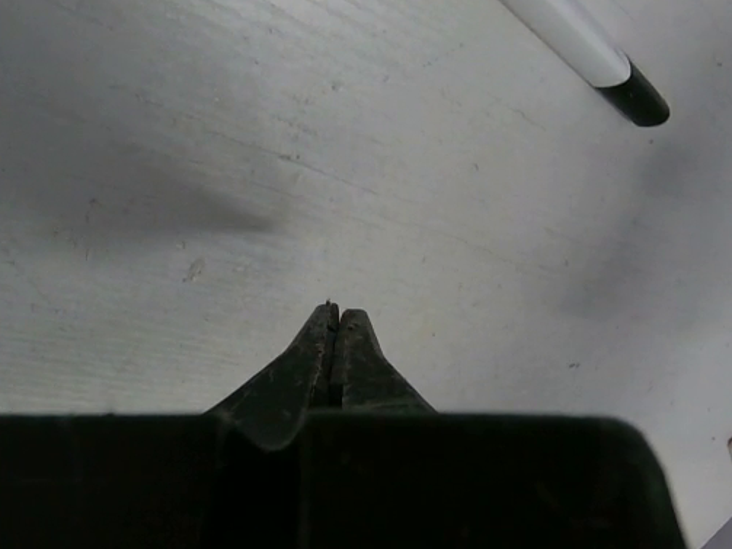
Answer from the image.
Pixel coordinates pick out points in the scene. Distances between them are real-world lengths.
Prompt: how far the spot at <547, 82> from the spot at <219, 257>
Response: About 113 mm.

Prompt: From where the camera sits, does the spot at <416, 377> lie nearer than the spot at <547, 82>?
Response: Nope.

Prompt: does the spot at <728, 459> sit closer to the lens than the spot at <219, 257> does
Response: Nope.

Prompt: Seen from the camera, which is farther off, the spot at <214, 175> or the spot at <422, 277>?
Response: The spot at <422, 277>.

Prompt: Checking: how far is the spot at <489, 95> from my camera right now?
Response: About 169 mm.

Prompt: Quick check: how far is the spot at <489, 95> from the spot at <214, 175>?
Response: About 84 mm.

